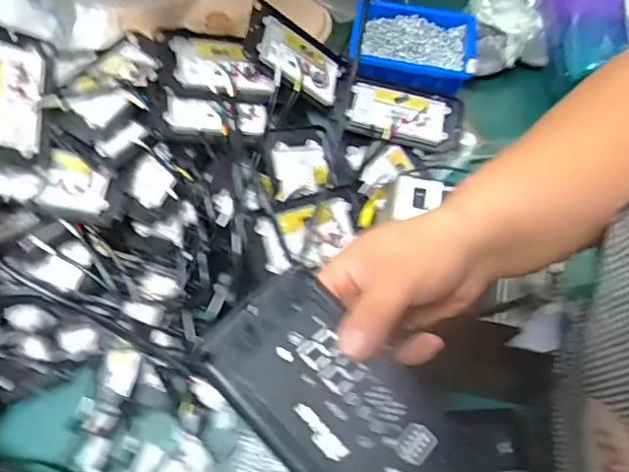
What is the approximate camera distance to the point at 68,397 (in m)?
0.580

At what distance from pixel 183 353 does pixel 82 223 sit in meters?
0.169

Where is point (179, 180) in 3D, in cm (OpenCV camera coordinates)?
(-14.4, -5.9, 61.0)

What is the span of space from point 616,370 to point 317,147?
0.404 meters

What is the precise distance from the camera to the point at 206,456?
1.809 ft

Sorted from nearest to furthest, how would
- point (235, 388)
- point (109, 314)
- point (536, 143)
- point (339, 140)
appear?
point (235, 388), point (536, 143), point (109, 314), point (339, 140)

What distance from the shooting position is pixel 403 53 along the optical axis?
73.8 centimetres

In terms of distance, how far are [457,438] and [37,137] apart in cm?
52.0

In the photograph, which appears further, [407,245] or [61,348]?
[61,348]

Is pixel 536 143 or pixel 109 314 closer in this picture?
pixel 536 143

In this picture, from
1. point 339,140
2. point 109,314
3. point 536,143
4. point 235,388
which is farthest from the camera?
point 339,140

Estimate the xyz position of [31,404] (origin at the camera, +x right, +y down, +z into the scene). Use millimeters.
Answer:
(-293, 173, 575)

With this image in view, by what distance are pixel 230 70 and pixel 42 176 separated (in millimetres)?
236

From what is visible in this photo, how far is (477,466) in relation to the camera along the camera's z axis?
57.3cm

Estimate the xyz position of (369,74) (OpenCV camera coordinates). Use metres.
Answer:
(0.066, -0.199, 0.733)

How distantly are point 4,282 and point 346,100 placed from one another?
44.0 cm

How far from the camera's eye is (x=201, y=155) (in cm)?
61.6

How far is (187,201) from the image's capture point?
0.611 metres

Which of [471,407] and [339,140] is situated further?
[339,140]

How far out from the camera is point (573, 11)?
0.775 m

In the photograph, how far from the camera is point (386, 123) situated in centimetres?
71.4

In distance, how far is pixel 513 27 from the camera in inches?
29.80

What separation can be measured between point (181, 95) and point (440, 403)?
1.383 ft
